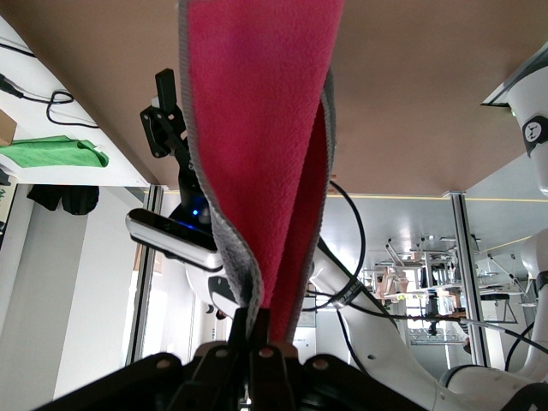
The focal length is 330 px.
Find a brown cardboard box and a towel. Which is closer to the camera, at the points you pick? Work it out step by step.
Brown cardboard box: at (8, 126), depth ≈ 84.4 cm
Towel: at (258, 90), depth ≈ 16.4 cm
Comparison: 16.4 < 84.4
Closer: towel
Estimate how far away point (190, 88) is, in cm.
16.8
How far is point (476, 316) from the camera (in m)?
1.146
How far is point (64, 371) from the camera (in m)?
2.204
